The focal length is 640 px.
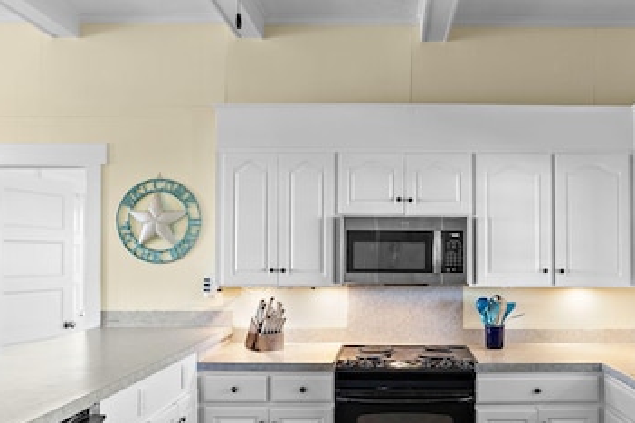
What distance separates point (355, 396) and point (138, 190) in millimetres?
1848

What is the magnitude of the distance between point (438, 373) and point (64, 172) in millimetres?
3120

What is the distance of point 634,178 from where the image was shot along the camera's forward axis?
3.41 meters

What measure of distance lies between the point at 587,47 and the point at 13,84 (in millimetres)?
3466

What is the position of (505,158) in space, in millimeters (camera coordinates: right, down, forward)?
(1068, -303, 3526)

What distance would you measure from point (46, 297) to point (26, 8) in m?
1.90

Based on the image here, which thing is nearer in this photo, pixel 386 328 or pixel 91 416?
pixel 91 416

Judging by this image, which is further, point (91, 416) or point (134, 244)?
point (134, 244)

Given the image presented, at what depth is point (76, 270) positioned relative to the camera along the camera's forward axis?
199 inches

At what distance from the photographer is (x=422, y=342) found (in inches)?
149

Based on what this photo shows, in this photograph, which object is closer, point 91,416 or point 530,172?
point 91,416

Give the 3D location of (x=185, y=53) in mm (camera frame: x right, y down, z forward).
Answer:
(-772, -945, 4074)

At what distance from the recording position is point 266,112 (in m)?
3.72

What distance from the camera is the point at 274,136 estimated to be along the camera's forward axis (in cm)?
370

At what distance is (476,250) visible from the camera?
3.51 meters

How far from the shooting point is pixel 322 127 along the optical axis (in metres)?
3.68

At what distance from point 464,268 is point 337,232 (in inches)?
28.9

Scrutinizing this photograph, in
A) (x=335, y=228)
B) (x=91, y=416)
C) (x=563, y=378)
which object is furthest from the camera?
(x=335, y=228)

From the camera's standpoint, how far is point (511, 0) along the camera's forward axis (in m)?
3.53

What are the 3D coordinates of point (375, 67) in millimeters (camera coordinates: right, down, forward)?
(364, -870, 3933)

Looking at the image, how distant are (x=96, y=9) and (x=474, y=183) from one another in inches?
95.2

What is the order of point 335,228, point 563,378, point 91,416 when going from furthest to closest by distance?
point 335,228, point 563,378, point 91,416

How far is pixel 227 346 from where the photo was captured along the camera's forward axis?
382cm
